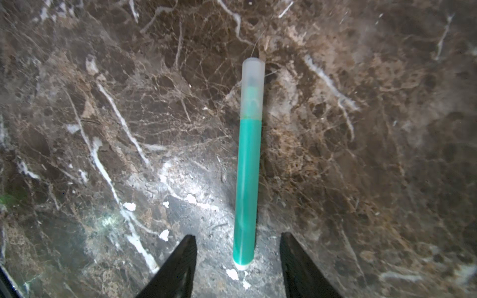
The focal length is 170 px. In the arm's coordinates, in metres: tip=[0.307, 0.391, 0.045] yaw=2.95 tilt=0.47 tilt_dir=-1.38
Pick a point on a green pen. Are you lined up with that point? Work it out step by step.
Green pen: pixel (248, 167)
Spot straight below the gripper: (243, 227)
Error right in the picture ≈ 0.003 m
Error up in the picture ≈ 0.038 m
Picture right, in the arm's axes = (cos(yaw), sin(yaw)) = (cos(2.95), sin(2.95)) = (-0.982, 0.190)
Picture up, in the arm's axes = (-sin(yaw), cos(yaw)) = (-0.190, -0.982)
Move = error right * picture right + error up * picture up = 0.003 * (-0.982, 0.190) + 0.038 * (-0.190, -0.982) = (-0.010, -0.037) m
Goal = tip + move = (0.307, 0.391) + (-0.010, -0.037) = (0.297, 0.354) m
Length of the move = sqrt((-0.010)^2 + (-0.037)^2) = 0.038 m
Lined up (within 0.02 m)? 0.038 >= 0.02, so no
